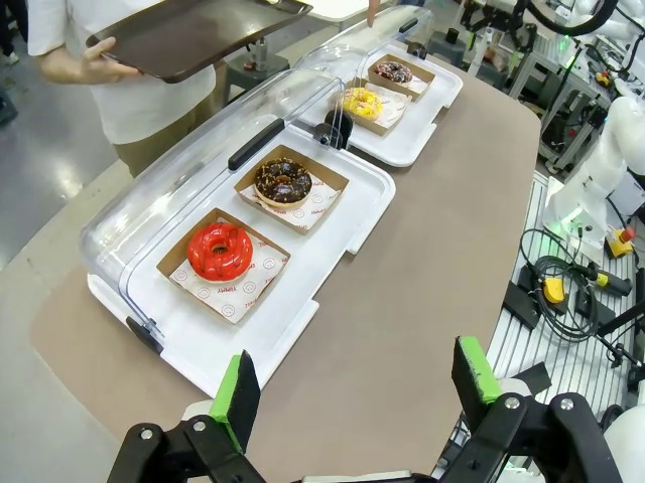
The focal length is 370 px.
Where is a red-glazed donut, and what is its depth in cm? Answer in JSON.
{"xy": [220, 249], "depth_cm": 49.8}
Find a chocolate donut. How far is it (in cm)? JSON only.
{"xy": [283, 183], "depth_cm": 57.5}
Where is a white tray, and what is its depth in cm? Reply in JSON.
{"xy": [200, 341], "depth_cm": 45.2}
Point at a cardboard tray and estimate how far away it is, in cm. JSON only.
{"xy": [335, 180], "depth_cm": 60.7}
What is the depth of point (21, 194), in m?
1.532
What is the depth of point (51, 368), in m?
0.398
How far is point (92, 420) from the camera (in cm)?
106.7
